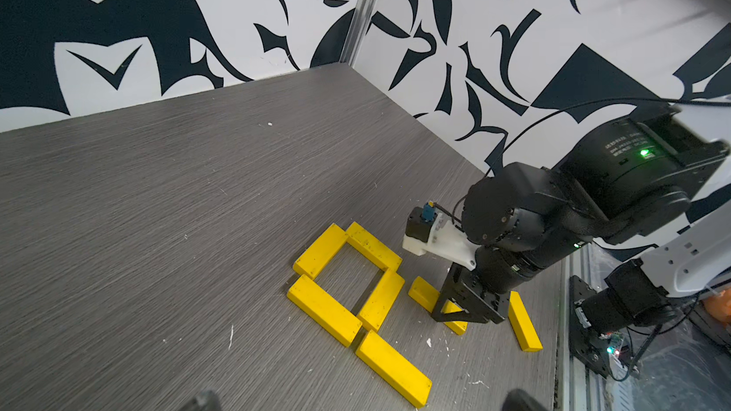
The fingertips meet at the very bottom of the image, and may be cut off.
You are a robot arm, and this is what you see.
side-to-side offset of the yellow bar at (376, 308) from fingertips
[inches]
It's 1.1 in right.
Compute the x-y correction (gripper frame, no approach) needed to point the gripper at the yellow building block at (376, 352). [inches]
Move the gripper 0.9 in right and 6.5 in down.
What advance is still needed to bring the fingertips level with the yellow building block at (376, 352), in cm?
Close to 18.0 cm.
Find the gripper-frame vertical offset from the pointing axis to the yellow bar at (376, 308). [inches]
In the end effector's frame, the vertical correction needed to align with the yellow bar at (376, 308) is 5.8 in down.
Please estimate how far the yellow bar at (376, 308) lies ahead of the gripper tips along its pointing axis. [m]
0.229 m in the pointing direction.
